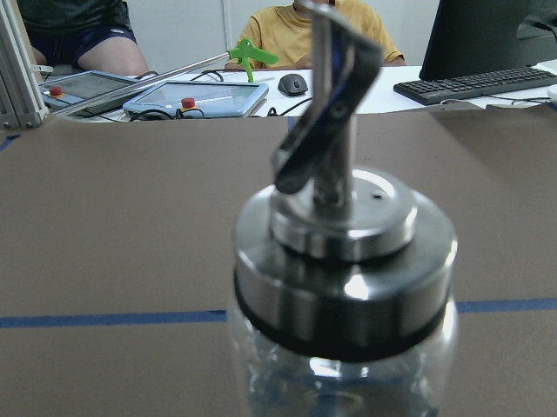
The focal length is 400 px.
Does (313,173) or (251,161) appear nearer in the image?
(313,173)

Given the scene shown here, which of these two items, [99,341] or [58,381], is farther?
[99,341]

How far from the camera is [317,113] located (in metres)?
0.13

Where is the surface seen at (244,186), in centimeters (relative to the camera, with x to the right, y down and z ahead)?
(-3.9, -2.3, 44.3)

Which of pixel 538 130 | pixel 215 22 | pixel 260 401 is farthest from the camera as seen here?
pixel 215 22

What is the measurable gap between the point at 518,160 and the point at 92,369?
0.49 m

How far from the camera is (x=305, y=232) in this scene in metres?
0.14

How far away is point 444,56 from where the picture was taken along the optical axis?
24.90 inches

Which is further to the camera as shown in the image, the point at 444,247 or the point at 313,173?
the point at 444,247

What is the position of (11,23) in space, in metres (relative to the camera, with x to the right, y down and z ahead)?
(-0.357, -0.246, 0.534)

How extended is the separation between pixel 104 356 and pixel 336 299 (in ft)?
0.64

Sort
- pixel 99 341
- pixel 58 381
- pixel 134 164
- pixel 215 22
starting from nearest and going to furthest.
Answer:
pixel 58 381 < pixel 99 341 < pixel 134 164 < pixel 215 22

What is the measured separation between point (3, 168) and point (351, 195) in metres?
0.51

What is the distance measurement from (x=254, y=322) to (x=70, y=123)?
583 mm

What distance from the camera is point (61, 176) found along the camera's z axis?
0.47m

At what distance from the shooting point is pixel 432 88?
1.00 meters

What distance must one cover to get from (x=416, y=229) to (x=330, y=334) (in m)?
0.06

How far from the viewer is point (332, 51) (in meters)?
0.12

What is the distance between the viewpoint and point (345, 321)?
13.7cm

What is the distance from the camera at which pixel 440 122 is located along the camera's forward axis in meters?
0.59

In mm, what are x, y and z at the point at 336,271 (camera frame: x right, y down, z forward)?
(19, 22, 137)

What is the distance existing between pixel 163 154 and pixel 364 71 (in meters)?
0.44

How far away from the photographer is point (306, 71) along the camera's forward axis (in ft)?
4.01
